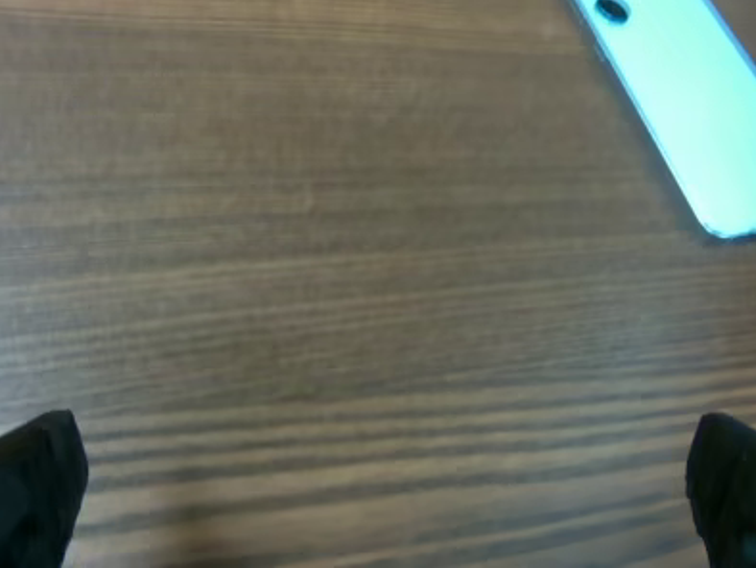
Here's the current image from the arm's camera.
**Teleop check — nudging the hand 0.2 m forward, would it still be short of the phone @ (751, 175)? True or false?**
False.

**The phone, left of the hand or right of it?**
Right.

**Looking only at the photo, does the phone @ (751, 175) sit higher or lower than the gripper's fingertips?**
Higher.

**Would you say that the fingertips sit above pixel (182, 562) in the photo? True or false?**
True.

